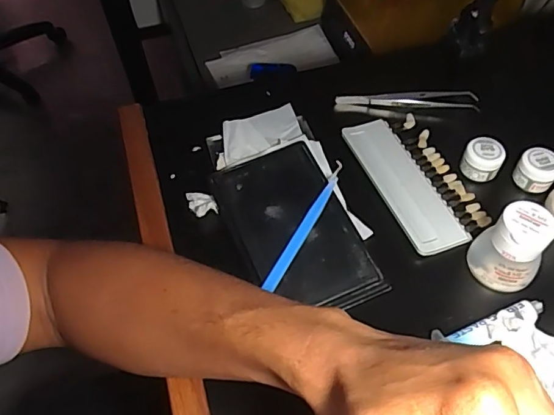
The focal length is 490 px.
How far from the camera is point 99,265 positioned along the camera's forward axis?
328 millimetres

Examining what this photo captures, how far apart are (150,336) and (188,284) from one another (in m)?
0.042

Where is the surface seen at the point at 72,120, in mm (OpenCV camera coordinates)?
(-763, -324, 1817)

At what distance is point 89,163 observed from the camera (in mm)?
1914

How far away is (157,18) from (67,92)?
0.762 meters

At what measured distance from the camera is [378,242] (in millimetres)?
409

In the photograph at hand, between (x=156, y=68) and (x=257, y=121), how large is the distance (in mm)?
890

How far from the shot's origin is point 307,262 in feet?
1.255

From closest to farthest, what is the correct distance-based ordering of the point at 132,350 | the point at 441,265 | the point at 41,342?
the point at 132,350 → the point at 41,342 → the point at 441,265

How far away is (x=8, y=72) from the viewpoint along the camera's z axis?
173.9 cm

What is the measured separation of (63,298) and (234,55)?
2.058 ft

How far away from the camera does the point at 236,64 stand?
0.856 metres

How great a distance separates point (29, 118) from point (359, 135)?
5.533 feet

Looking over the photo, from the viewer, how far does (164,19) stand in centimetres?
116.0

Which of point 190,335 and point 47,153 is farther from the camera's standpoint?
point 47,153

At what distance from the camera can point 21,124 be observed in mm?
1817

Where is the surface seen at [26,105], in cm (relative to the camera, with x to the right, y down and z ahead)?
(-91.7, -37.4, 178.5)

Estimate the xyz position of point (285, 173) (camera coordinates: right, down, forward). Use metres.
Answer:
(0.008, -0.030, 0.431)

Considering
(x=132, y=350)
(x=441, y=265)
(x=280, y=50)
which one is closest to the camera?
(x=132, y=350)

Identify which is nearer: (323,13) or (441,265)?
(441,265)

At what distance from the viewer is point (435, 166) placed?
455 millimetres

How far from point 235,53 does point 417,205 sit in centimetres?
55.4

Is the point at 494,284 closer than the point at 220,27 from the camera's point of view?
Yes
